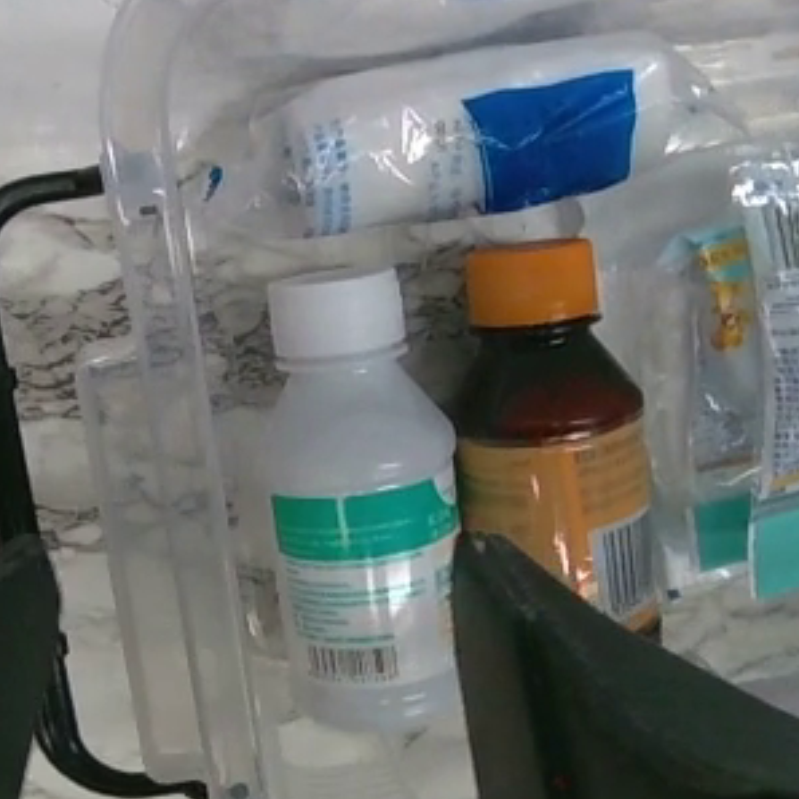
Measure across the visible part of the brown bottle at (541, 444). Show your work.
Physical size ≈ 4.1 cm
Edge pixels: (457, 452), (644, 435)
Apparent size = √((644 - 457)² + (452 - 435)²) = 188 px
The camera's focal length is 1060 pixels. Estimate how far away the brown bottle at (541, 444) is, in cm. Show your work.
Depth = focal length × physical size / apparent size = 1060 × 4.1 / 188 = 23.1 cm
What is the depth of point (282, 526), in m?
0.23
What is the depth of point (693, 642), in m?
0.29
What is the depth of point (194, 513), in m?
0.26
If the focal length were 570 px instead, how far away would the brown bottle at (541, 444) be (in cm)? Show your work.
Depth = focal length × physical size / apparent size = 570 × 4.1 / 188 = 12.4 cm
